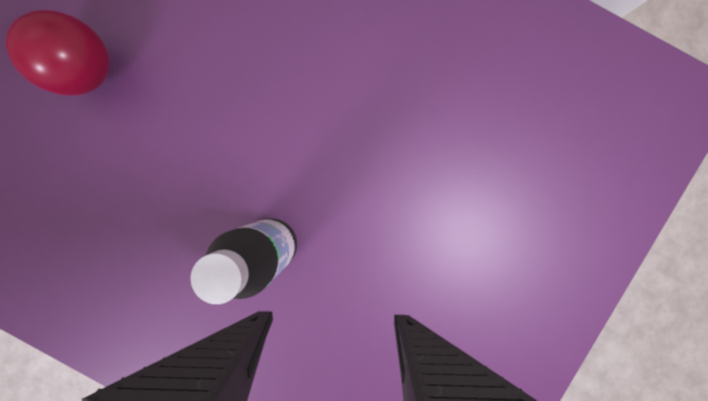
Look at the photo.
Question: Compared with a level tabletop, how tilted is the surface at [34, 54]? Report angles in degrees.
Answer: 23

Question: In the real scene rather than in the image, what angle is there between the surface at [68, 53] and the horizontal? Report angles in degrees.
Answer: 50

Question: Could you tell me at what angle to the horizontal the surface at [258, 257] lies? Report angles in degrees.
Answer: 65

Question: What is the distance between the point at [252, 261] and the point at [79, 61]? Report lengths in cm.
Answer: 22.5

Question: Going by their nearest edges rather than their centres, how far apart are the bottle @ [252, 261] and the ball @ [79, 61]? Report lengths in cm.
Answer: 18.0

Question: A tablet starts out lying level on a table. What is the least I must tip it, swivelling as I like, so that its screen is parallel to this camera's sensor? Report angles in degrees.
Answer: 3

